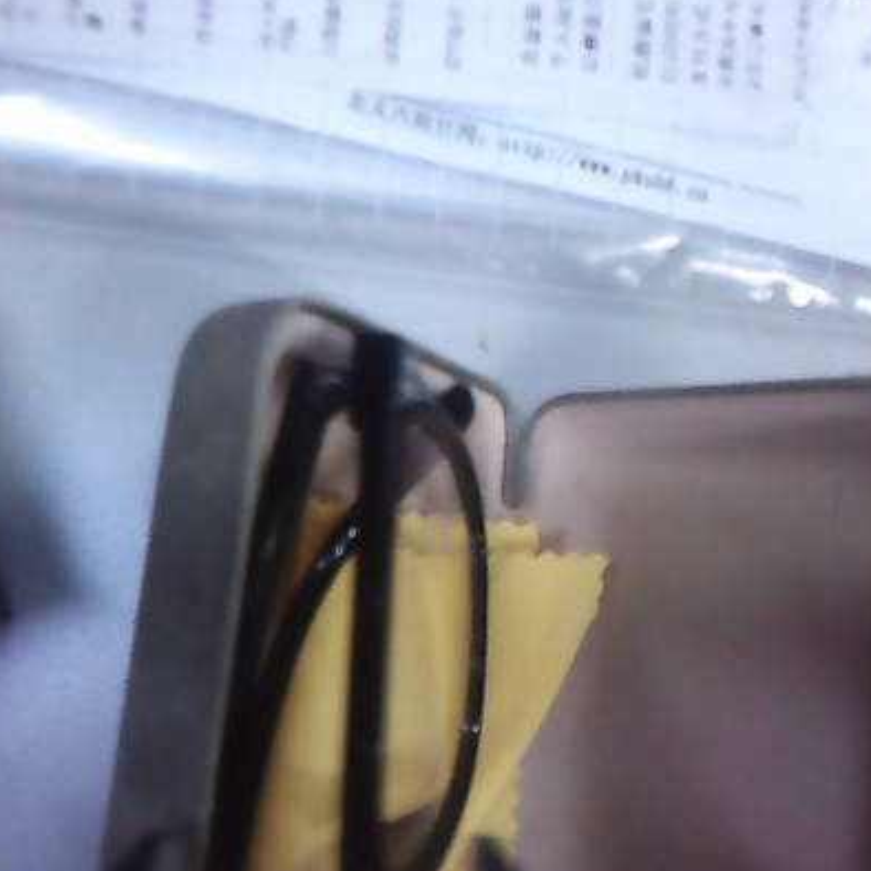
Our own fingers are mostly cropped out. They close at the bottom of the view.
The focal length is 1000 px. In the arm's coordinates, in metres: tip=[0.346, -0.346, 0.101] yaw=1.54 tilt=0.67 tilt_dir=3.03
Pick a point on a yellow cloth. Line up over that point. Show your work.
Yellow cloth: pixel (544, 595)
Going straight down, the gripper lands at: (324, 814)
Offset right in the image: about 0.031 m
Offset up in the image: about 0.026 m
Image right, in the arm's axes = (cos(yaw), sin(yaw)) = (cos(1.54), sin(1.54)) = (0.031, 1.000)
Image up, in the arm's axes = (-sin(yaw), cos(yaw)) = (-1.000, 0.031)
Move = offset right * image right + offset up * image up = 0.031 * (0.031, 1.000) + 0.026 * (-1.000, 0.031) = (-0.025, 0.032) m
Target = tip + move = (0.346, -0.346) + (-0.025, 0.032) = (0.321, -0.314) m
Distance to move = sqrt((-0.025)^2 + 0.032^2) = 0.041 m
Lined up before moving (within 0.02 m)? 0.041 >= 0.02, so no
